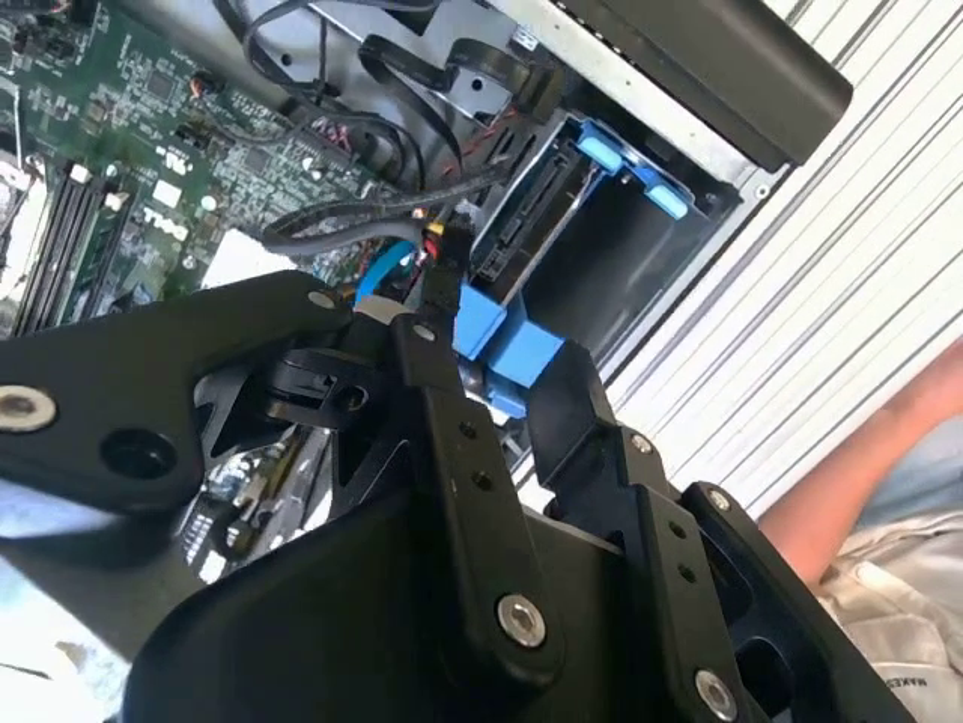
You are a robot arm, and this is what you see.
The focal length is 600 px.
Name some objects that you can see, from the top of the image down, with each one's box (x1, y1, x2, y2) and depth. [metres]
green motherboard: [0, 2, 378, 334], 0.330 m
black cable: [197, 95, 311, 148], 0.326 m

